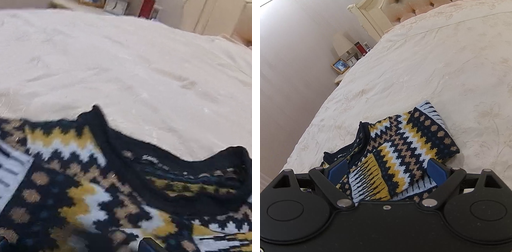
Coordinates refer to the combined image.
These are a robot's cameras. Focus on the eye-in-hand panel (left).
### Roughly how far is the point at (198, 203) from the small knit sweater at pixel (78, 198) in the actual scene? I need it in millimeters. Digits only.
110

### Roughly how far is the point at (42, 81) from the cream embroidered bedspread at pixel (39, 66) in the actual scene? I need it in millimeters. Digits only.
37

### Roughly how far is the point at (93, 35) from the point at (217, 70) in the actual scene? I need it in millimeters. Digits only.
294

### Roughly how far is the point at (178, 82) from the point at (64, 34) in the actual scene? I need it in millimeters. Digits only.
203

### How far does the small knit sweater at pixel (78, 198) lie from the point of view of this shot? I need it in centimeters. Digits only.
19

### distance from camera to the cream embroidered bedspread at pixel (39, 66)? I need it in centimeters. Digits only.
33

